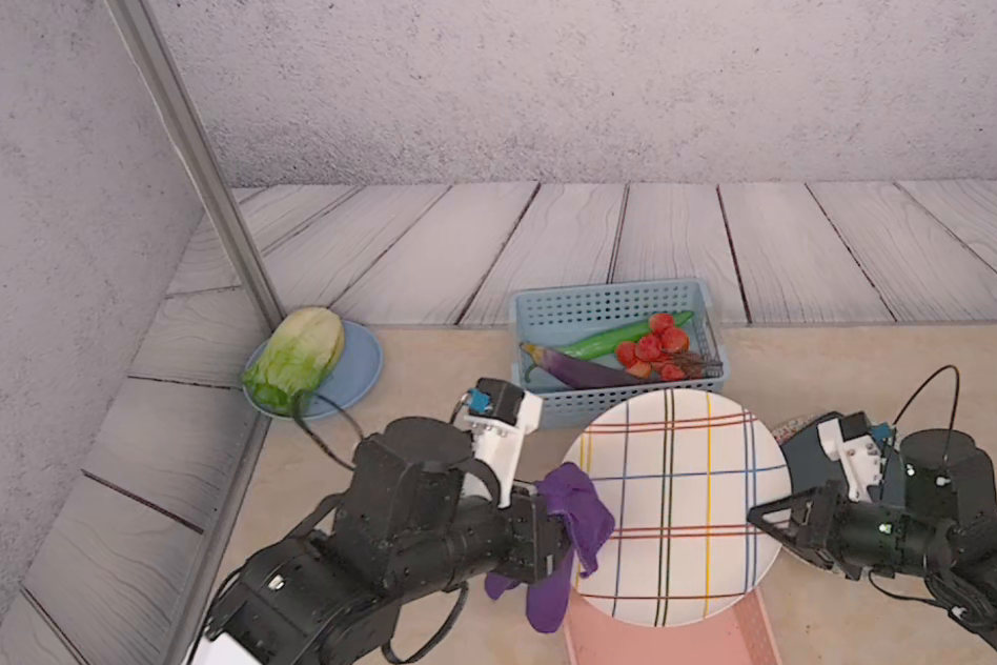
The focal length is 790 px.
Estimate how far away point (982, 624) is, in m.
0.574
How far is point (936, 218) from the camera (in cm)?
113.0
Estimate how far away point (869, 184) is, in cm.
108.1
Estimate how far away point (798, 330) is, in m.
1.249
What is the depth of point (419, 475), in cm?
48.2
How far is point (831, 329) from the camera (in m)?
1.249
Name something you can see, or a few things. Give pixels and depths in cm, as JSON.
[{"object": "green cucumber", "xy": [594, 347], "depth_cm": 118.4}]
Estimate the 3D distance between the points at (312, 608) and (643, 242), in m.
0.808
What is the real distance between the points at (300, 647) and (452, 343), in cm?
84.3
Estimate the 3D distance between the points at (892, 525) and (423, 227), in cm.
77.3
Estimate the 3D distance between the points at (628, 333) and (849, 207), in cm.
36.3
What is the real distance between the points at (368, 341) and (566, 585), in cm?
57.6
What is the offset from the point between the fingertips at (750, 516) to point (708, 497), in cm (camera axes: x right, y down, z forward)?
-3.8, -1.5, 2.3
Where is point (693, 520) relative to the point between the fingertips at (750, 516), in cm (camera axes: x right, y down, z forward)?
-5.4, 0.7, 1.7
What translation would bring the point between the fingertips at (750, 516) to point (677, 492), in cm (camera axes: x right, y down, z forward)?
-6.7, -1.7, 4.0
